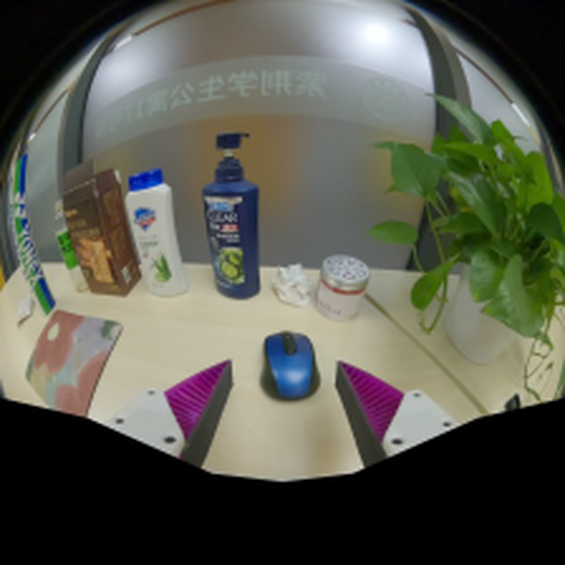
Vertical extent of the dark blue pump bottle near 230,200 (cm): 23
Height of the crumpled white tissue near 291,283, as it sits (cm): 4
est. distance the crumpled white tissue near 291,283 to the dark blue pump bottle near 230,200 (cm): 15
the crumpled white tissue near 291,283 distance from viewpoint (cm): 33
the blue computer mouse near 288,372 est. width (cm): 5
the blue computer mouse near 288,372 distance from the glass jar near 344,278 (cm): 14
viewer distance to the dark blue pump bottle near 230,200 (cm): 25
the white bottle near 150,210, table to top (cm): 19
